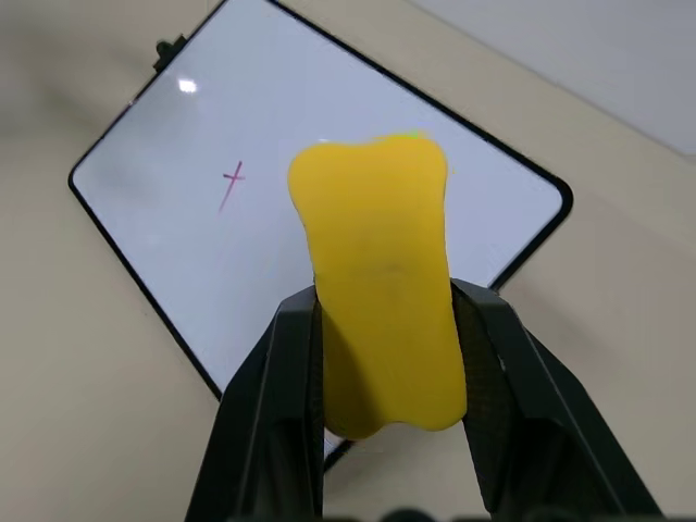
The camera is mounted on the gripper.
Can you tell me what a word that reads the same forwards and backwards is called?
A palindrome
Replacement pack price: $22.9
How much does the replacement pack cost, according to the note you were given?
The replacement pack costs $22.9.
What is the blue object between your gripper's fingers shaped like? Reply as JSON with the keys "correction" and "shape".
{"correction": "the object is yellow, not blue", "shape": "a long block with a narrower middle and wavy ends"}
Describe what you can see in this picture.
A black gripper holds a yellow, sponge-like block above a black-edged whiteboard that has a small reddish mark on it and rests on a beige surface.
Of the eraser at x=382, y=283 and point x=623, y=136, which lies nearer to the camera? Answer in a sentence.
In the comparison between the eraser at x=382, y=283 and point x=623, y=136, the closer to the camera is the eraser at x=382, y=283.
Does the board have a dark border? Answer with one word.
Yes
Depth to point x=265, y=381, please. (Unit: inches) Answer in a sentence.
From the viewpoint of this photo, point x=265, y=381 is 2.6 inches away.
